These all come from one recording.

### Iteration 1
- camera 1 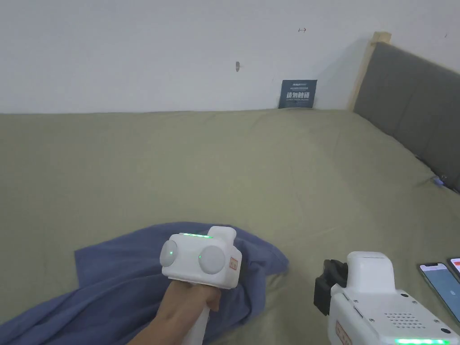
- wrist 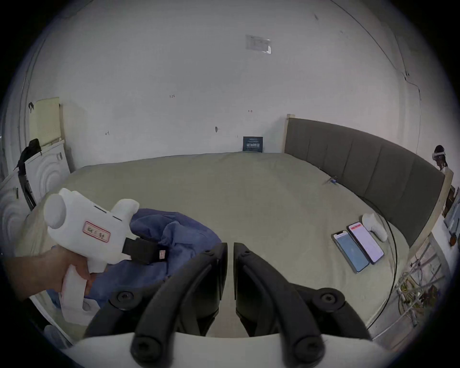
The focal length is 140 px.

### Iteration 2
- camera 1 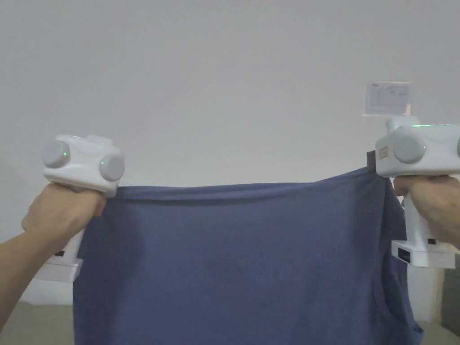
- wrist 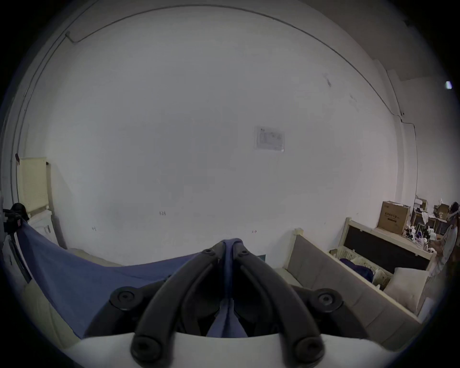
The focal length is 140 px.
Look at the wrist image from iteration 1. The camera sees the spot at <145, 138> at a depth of 0.910 meters.
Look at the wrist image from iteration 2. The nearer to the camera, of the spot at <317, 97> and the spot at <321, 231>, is the spot at <317, 97>.
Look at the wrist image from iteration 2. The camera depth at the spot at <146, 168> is 0.710 meters.
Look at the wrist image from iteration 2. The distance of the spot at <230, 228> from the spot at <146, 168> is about 0.654 meters.
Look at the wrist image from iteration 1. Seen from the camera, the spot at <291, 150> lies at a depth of 0.959 meters.
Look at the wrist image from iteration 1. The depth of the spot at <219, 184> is 0.553 meters.
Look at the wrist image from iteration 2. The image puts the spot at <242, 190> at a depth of 0.846 meters.
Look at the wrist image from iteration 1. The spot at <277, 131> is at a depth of 1.097 meters.
